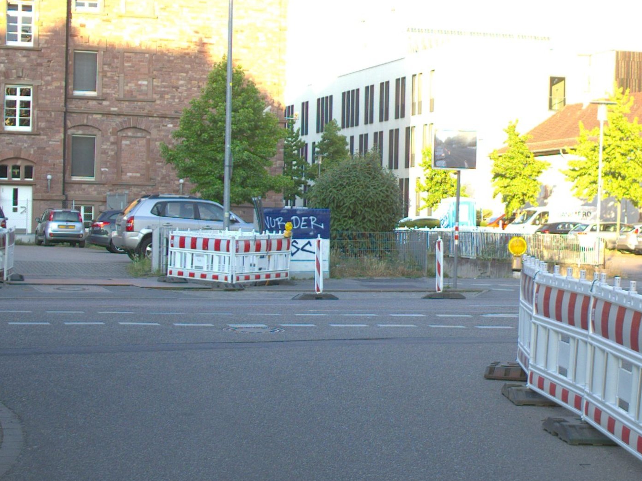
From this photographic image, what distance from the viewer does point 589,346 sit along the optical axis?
38.7 ft

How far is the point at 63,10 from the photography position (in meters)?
71.0

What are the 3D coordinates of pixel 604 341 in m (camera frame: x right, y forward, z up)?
(2.02, 11.22, -0.71)

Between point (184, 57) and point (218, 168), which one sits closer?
point (218, 168)

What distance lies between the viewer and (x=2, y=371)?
1564 centimetres

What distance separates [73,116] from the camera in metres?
71.3

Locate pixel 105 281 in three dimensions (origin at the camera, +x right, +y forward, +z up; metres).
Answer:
(-4.80, 35.45, -0.90)

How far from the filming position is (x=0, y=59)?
70399 mm

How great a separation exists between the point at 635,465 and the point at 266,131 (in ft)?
186

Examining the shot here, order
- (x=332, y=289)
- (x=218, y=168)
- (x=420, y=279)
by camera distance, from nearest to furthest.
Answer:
(x=332, y=289) < (x=420, y=279) < (x=218, y=168)

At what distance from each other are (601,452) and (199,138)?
55.1 m

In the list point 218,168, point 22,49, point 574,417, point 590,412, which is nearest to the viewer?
point 590,412

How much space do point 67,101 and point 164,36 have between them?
5.45m

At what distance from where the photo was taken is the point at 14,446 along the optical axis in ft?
36.8

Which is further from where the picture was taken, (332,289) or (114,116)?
(114,116)

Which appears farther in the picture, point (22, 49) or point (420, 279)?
point (22, 49)

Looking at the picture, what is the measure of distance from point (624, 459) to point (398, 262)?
28893 millimetres

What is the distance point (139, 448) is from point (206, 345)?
7395 millimetres

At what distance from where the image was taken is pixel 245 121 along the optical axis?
65.5m

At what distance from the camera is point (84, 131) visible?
236 feet

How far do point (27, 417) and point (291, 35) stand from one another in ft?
206

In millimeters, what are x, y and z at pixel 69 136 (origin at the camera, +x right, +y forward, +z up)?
(-11258, 71218, 4608)

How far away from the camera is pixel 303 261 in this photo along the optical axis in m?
34.6
